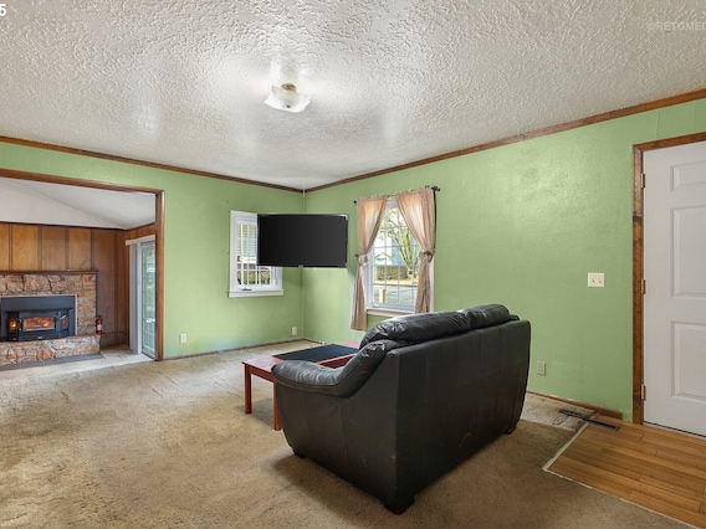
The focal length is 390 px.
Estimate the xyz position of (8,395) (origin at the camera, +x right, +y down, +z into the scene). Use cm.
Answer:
(-323, 123, 360)

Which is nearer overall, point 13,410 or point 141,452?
point 141,452

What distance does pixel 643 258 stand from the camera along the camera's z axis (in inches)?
119

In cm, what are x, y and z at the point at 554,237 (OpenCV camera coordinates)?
(180, -24, 349)

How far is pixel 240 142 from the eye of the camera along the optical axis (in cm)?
395

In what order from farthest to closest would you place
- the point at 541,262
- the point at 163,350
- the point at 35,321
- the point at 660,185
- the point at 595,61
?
the point at 35,321
the point at 163,350
the point at 541,262
the point at 660,185
the point at 595,61

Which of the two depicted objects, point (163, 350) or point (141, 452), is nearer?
point (141, 452)

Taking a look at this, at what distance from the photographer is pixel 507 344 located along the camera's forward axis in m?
2.49

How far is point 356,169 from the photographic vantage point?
5032 mm

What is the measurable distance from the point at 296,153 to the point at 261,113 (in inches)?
43.5

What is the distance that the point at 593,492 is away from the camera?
2072mm

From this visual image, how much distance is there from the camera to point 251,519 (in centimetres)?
183

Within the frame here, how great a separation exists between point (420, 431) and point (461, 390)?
1.22 ft

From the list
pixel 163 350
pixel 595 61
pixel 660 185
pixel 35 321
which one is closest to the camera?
pixel 595 61

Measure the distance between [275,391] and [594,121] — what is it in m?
3.28

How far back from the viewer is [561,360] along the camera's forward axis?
346cm

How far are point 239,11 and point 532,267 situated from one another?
3.10 m

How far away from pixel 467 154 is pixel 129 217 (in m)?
5.10

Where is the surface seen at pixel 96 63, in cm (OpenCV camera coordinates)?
(-161, -126, 241)

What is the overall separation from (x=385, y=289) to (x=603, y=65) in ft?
10.7

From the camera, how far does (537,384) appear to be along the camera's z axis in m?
3.63

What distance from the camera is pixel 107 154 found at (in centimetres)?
432

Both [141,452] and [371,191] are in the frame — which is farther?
[371,191]
